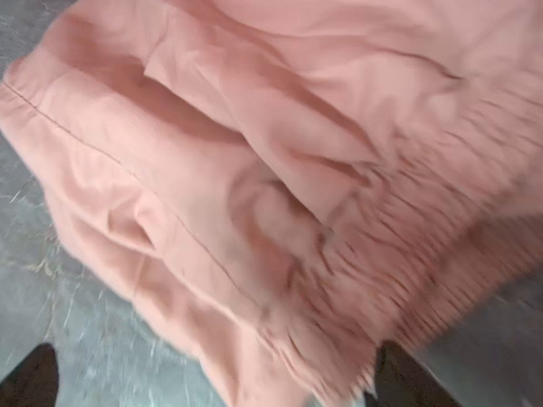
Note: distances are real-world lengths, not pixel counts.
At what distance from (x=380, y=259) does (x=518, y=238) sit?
0.198ft

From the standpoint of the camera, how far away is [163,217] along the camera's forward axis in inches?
7.01

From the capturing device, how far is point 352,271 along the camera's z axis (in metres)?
0.161

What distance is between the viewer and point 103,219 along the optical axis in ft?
0.619

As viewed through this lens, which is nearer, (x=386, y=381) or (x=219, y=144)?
(x=386, y=381)

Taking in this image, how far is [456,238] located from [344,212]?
0.159ft

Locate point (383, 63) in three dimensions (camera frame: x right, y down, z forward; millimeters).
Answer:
(47, -57, 173)

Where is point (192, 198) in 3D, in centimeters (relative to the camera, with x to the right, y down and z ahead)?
(-3.4, -0.2, 16.7)

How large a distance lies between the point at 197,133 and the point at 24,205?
150 millimetres

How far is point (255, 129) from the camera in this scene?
166mm

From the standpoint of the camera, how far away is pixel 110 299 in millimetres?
219

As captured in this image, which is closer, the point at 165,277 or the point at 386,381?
the point at 386,381

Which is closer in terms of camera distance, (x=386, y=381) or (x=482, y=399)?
(x=386, y=381)

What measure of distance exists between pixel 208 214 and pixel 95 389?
119mm

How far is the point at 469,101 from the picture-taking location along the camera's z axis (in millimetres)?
166

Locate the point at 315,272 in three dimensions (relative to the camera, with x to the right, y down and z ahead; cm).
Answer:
(1.5, 2.4, 16.3)

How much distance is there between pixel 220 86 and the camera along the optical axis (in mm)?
175

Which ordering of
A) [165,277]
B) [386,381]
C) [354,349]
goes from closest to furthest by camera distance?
[386,381], [354,349], [165,277]

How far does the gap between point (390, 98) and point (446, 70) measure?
2.5 centimetres

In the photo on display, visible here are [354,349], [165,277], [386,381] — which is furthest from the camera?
[165,277]

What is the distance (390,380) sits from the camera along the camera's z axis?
97 mm

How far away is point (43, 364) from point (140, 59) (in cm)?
16.1

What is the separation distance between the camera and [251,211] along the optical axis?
6.48 inches
